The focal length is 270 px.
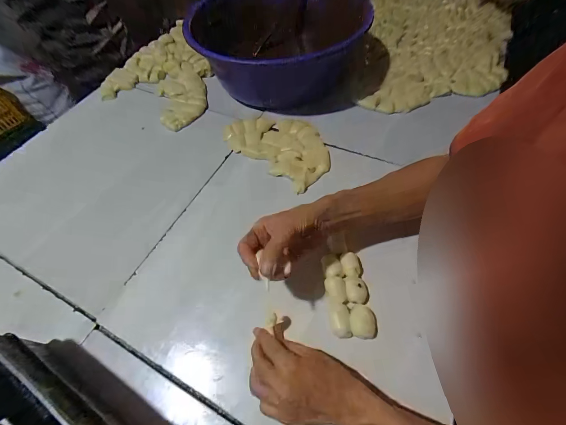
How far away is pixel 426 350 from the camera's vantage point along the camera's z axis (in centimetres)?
38.2

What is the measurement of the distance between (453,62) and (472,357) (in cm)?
71.2

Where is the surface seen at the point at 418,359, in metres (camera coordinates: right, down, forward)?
(0.192, 0.207, 0.380)

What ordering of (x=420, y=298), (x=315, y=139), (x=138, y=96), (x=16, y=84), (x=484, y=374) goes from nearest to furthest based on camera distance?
(x=484, y=374), (x=420, y=298), (x=315, y=139), (x=138, y=96), (x=16, y=84)

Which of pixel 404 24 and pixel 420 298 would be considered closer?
pixel 420 298

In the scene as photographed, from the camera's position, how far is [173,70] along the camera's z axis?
0.75 metres

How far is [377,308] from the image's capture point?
0.42 metres

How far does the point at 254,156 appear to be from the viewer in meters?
0.57

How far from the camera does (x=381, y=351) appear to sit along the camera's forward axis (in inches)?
15.69

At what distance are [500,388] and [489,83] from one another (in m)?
0.68

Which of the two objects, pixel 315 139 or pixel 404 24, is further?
pixel 404 24

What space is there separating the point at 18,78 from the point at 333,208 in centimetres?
226.2

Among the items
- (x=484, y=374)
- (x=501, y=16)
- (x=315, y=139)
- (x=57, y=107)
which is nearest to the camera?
(x=484, y=374)

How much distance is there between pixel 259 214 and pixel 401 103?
435 millimetres

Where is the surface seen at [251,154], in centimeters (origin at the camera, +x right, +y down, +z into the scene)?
(-6.8, -12.4, 57.3)

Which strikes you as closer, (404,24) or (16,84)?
(404,24)

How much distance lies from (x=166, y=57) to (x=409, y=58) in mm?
683

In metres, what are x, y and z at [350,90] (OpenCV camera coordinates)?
(0.219, -0.399, 0.879)

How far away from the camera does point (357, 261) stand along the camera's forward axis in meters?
0.41

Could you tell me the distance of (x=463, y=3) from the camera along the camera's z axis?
88.8 cm

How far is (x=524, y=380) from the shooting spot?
325mm

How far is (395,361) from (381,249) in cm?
16.3

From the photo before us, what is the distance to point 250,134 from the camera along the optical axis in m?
0.60
